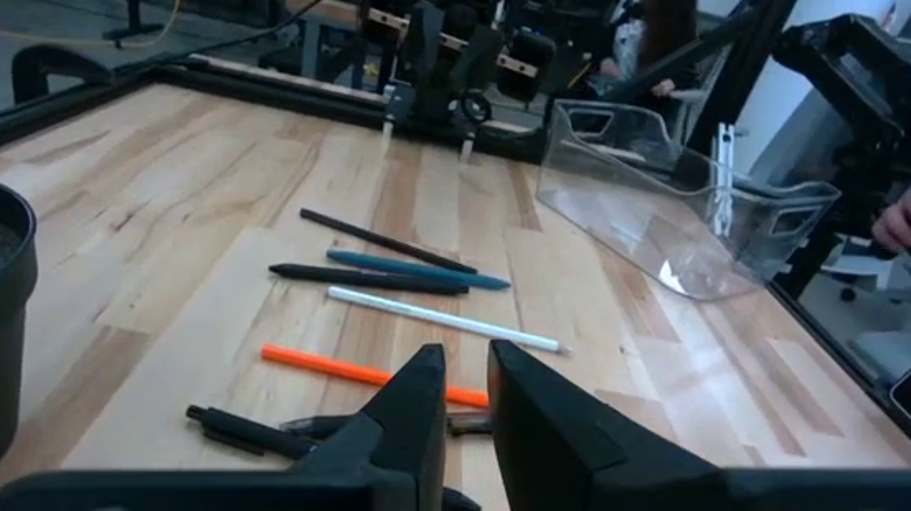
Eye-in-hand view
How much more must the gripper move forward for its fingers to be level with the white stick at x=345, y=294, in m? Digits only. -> 0.246
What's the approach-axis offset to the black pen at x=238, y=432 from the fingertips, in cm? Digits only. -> 11.3
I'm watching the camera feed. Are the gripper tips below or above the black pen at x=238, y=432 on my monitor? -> above
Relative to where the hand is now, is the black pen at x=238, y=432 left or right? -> left
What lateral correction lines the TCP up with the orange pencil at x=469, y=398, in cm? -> 2.1 to the right
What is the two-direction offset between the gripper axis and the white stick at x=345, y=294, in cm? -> 5.9 to the left and 8.5 down
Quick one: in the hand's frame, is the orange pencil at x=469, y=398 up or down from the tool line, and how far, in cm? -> 11.7 down
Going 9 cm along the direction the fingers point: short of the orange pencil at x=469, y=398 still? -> yes
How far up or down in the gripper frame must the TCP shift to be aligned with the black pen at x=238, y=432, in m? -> 0.101 down
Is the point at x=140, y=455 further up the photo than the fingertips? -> no
